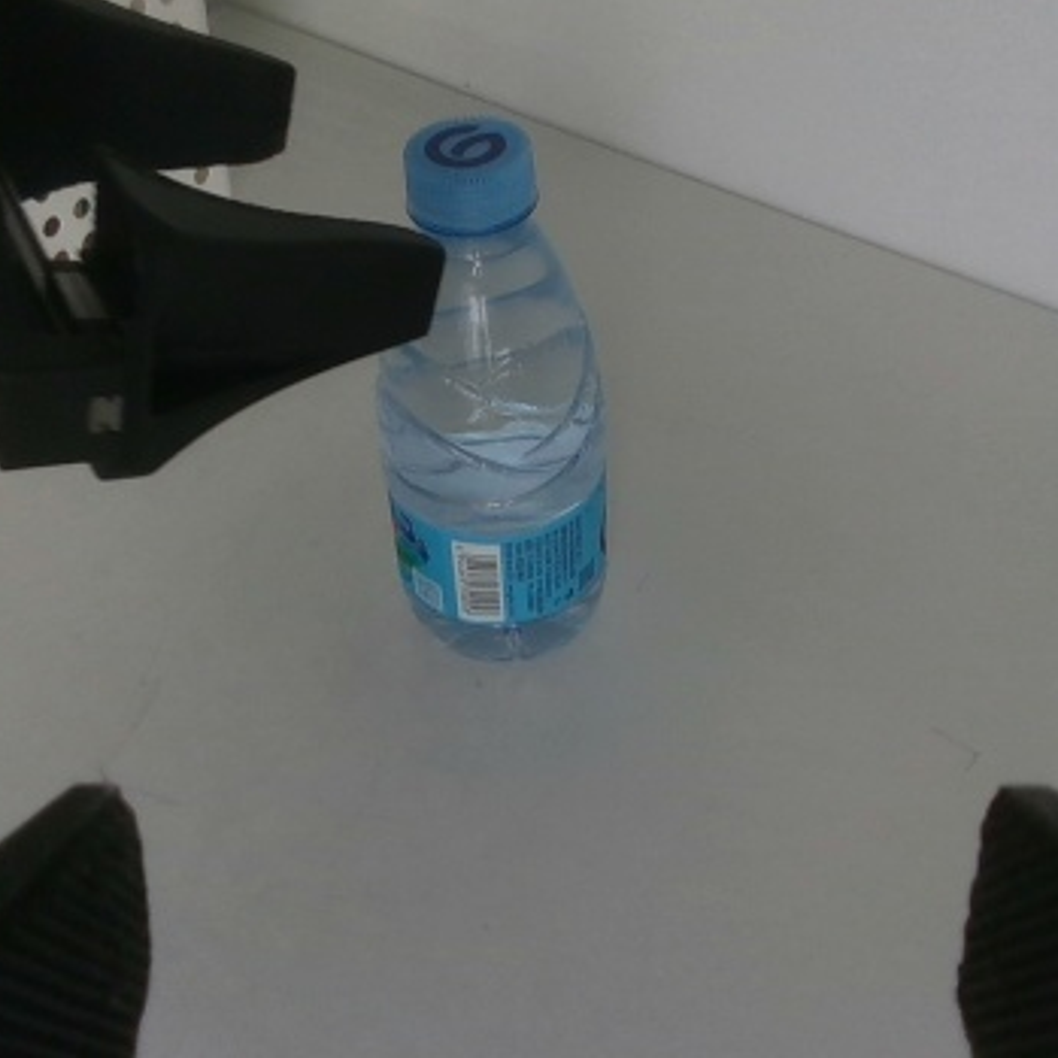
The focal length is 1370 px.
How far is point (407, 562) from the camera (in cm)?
40.6
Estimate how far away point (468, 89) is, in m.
0.651
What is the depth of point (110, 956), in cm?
11.0
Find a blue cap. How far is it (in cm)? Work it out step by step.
Position in the image: (471, 153)
Endpoints: (408, 183), (534, 169)
Size in the image = sqrt((534 - 408)^2 + (183 - 169)^2) = 127 px
True size ≈ 3.1 cm
Depth = focal length * true size / size in the image = 1370 * 3.1 / 127 = 33.4 cm
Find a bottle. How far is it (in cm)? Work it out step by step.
Position in the image: (492, 389)
Endpoints: (377, 399), (597, 377)
Size in the image = sqrt((597 - 377)^2 + (399 - 377)^2) = 221 px
True size ≈ 6.0 cm
Depth = focal length * true size / size in the image = 1370 * 6.0 / 221 = 37.2 cm
